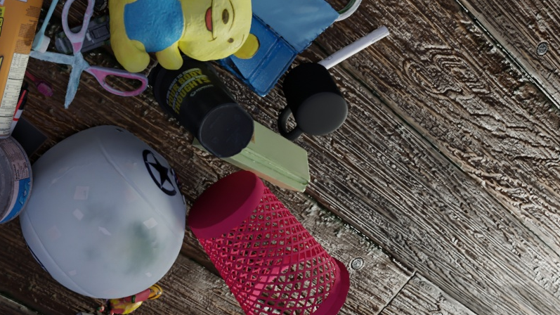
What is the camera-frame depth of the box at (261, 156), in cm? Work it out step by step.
Edge pixels: (234, 155), (303, 191)
Actual size across the view: about 12.1 cm
Apparent size = sqrt((303 - 234)^2 + (191 - 155)^2) = 78 px
Focal length: about 640 px
Depth = focal length * actual size / apparent size = 640 * 12.1 / 78 = 99.3 cm
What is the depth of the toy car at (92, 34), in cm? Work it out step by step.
Edge pixels: (55, 48), (109, 26)
Actual size across the view: about 7.9 cm
Apparent size = sqrt((109 - 55)^2 + (48 - 26)^2) = 58 px
Depth = focal length * actual size / apparent size = 640 * 7.9 / 58 = 87.2 cm
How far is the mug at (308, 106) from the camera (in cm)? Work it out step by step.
Edge pixels: (311, 62), (311, 135)
Actual size across the view: about 11.2 cm
Apparent size = 135 - 62 = 73 px
Depth = focal length * actual size / apparent size = 640 * 11.2 / 73 = 98.2 cm
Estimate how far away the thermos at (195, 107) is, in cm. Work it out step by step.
Edge pixels: (157, 65), (230, 157)
Actual size across the view: about 15.6 cm
Apparent size = sqrt((230 - 157)^2 + (157 - 65)^2) = 117 px
Depth = focal length * actual size / apparent size = 640 * 15.6 / 117 = 85.3 cm
